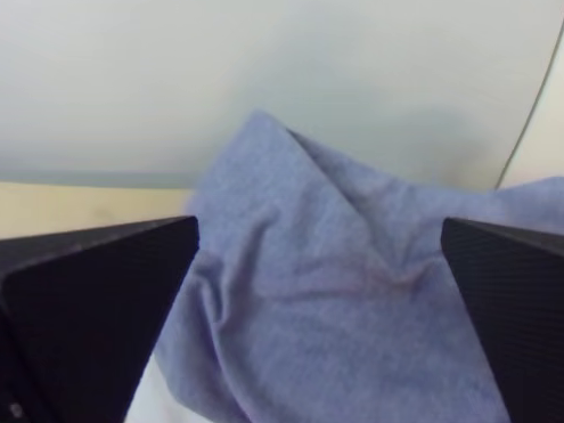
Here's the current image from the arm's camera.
The depth of pixel column 495, row 259 is 77 millimetres.
The distance from the camera to pixel column 346, row 80 comes out to 430 millimetres.
From the camera's viewpoint, the farther of pixel column 410, row 127 and pixel column 128, row 374 is pixel column 410, row 127.
Out of pixel column 174, row 18 and pixel column 35, row 180, closest to the camera is pixel column 174, row 18.
The distance of pixel column 522, row 167 from pixel column 128, row 374 is about 676 millimetres.
Pixel column 522, row 167 has a depth from the camera of 578 millimetres.
